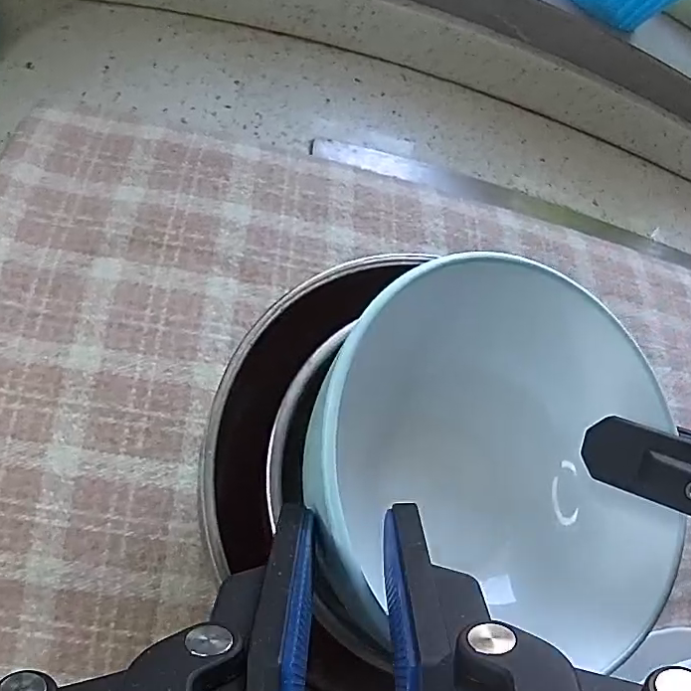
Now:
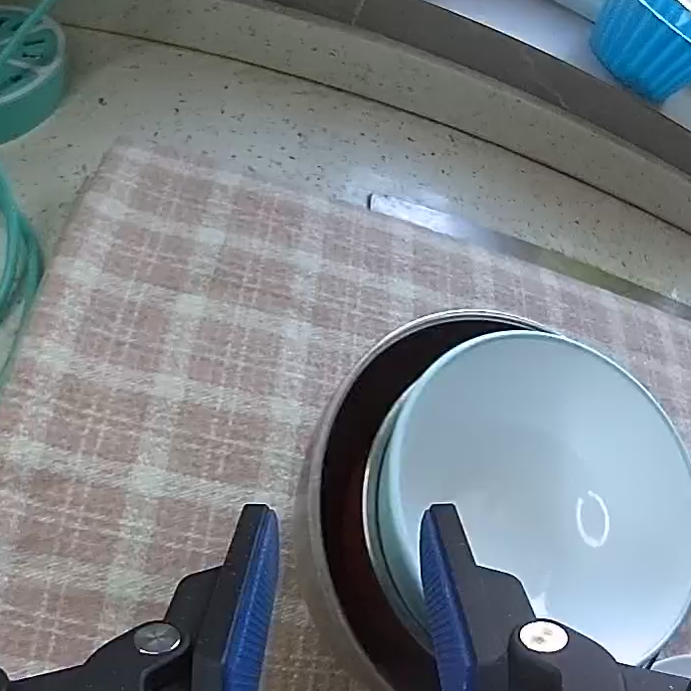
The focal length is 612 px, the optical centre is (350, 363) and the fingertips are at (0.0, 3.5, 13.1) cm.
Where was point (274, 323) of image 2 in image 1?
[198, 282]
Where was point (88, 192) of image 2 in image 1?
[3, 159]
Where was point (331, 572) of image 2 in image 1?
[227, 549]
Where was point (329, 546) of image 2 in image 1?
[224, 518]
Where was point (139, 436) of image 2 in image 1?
[54, 413]
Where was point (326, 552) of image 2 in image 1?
[220, 525]
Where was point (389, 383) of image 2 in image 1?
[305, 337]
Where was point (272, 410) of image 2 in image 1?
[195, 376]
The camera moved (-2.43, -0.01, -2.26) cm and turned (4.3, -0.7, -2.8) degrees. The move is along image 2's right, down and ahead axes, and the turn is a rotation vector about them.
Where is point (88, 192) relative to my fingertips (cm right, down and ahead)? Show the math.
In image 1: (3, 159)
Lens distortion: too large to triangulate
Depth by eye ≈ 25.5 cm
Right of the camera ≈ -12.0 cm
Down from the camera ≈ -7.9 cm
From the fingertips = (right, down, depth) - fingertips = (-12.0, -7.9, 25.5) - (0.0, 3.5, 13.1) = (-12.0, -11.4, 12.4) cm
Is that point where the fingertips would close? no
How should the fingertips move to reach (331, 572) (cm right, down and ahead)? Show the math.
In image 1: (227, 549)
Lens distortion: small
With the camera's turn undone = (227, 549) rotated by (-4.3, 0.7, 2.8) degrees = (221, 594)
Shift in x = 221 - 331 = -110 px
Pixels from centre = 221 - 350 = -129 px
Depth = (focal length * move right - pixels from centre * move ahead) / shift = (612 * (-2.43) - (-129) * (-2.26)) / (-110) = (-1487.16 - 291.54) / (-110) = -1778.7 / (-110) = 16.2 cm
Right of the camera ≈ -0.5 cm
Down from the camera ≈ 5.8 cm
From the fingertips = (right, down, depth) - fingertips = (-0.5, 5.8, 16.2) - (0.0, 3.5, 13.1) = (-0.5, 2.3, 3.1) cm
Is that point where the fingertips would close? no
